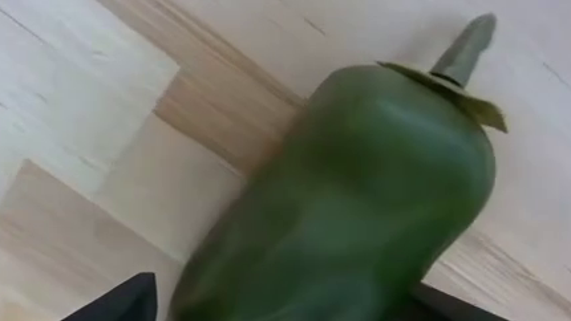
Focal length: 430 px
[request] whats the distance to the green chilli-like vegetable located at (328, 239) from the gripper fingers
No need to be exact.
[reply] The green chilli-like vegetable located at (328, 239) is 3 cm away.
